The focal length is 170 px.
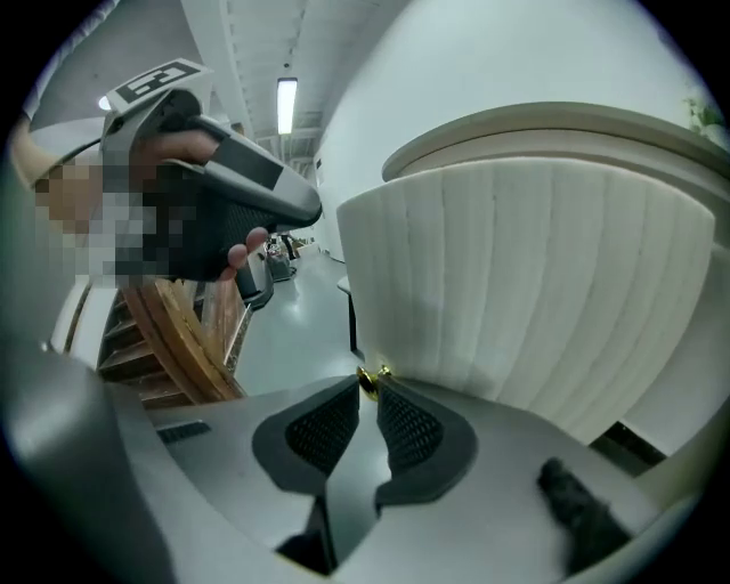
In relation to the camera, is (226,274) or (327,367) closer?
(226,274)

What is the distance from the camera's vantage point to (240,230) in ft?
0.323

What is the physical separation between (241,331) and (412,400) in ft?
4.901

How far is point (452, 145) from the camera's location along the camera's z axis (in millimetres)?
102

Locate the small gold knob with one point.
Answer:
(374, 379)

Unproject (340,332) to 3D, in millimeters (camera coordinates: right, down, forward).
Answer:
(-207, 294, 1194)

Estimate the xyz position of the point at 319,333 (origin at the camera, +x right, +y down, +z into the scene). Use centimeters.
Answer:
(-35.9, 30.8, 120.0)

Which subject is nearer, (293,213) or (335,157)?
(293,213)

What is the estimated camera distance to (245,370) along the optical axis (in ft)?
2.865

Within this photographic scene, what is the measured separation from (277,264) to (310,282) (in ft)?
2.038

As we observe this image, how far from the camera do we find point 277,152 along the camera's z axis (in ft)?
8.833

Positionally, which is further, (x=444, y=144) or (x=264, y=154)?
(x=444, y=144)

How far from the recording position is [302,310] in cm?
154.6

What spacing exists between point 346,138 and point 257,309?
209.7 centimetres

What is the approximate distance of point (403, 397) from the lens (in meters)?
0.076

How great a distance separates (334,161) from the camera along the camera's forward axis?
1980 millimetres

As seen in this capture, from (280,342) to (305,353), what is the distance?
0.254 meters

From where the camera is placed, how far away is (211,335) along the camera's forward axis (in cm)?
73.9
